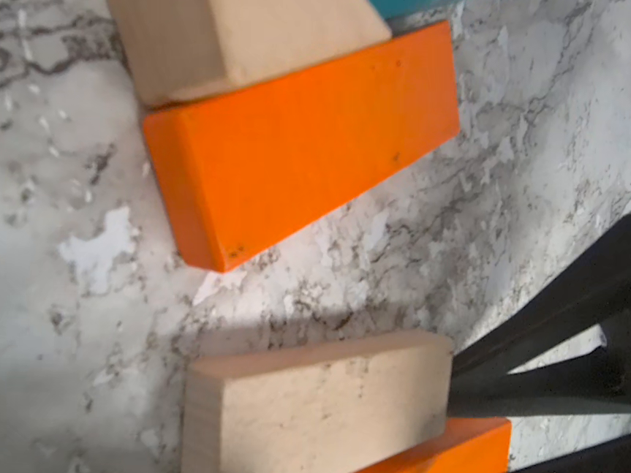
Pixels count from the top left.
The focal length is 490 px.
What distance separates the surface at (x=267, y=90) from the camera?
4 in
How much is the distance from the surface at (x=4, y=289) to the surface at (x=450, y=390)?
5 in
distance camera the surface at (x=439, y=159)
7 in
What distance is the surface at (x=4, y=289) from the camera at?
3 in
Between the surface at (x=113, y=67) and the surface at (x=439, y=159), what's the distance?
4 in
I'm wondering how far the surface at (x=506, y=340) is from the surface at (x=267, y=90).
4 in
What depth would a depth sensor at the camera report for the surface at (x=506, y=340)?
6 in
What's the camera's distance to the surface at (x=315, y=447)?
4 in
